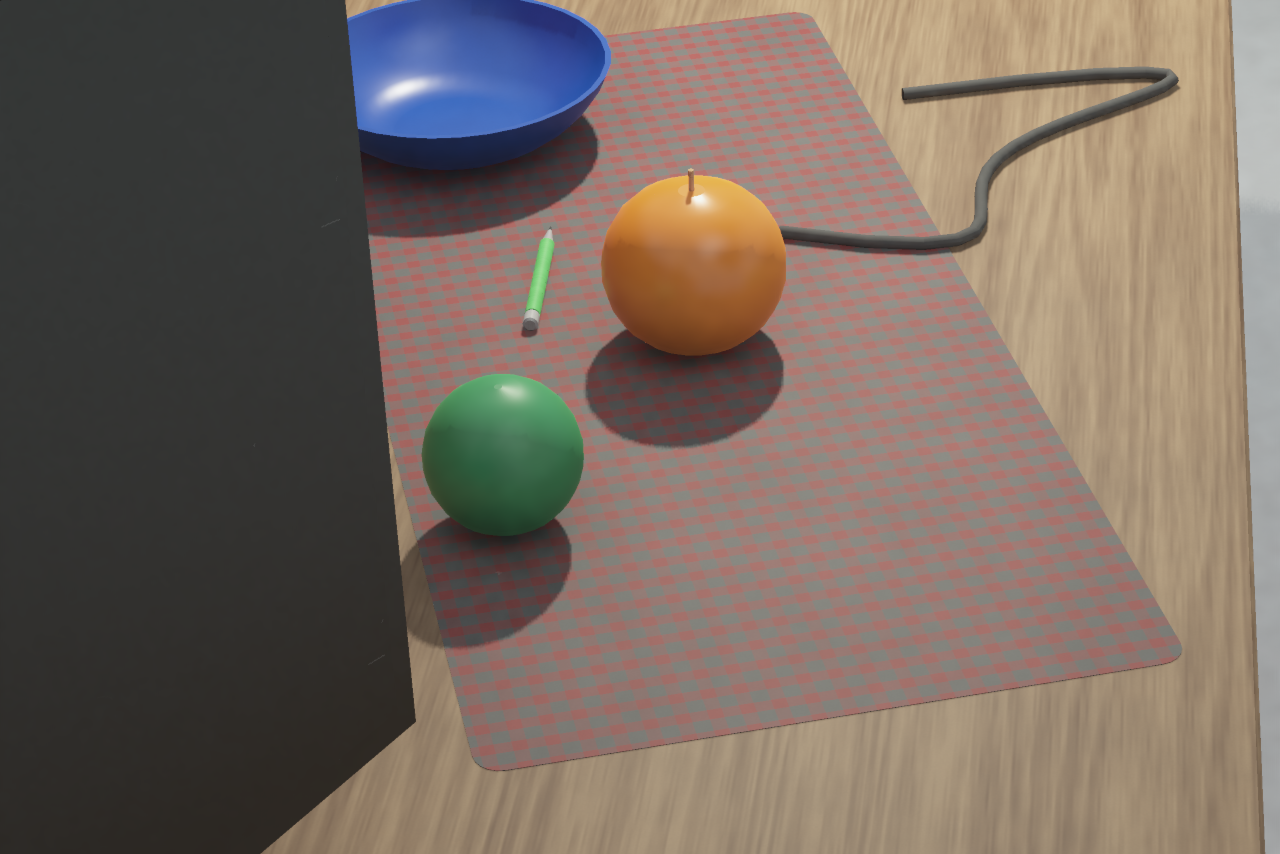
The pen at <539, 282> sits 143 centimeters from the camera.
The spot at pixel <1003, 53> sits 163 centimeters from the camera.
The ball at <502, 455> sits 123 centimeters from the camera.
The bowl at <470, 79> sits 161 centimeters from the camera.
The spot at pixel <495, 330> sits 141 centimeters from the camera.
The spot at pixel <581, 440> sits 126 centimeters from the camera.
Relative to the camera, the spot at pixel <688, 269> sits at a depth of 134 centimeters.
